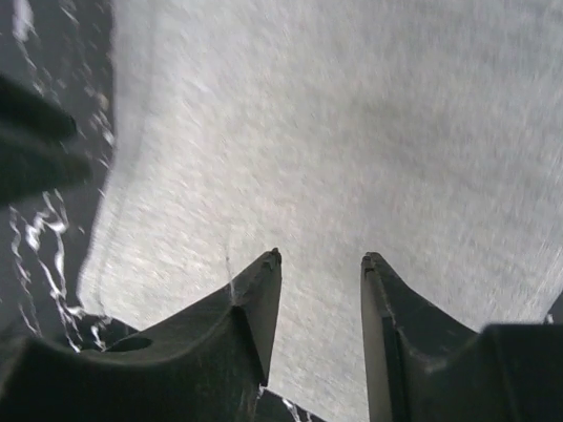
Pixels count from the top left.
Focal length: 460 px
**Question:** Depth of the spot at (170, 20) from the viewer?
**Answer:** about 24 cm

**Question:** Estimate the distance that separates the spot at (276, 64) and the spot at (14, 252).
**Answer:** about 29 cm

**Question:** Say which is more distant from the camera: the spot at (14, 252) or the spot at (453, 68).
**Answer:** the spot at (14, 252)

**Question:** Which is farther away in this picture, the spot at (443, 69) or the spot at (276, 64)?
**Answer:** the spot at (276, 64)

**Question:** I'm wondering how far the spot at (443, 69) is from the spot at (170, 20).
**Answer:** about 14 cm

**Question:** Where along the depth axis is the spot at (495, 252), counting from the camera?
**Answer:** about 20 cm

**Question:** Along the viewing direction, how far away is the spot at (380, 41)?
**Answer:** about 19 cm

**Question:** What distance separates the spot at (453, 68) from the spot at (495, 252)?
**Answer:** about 8 cm

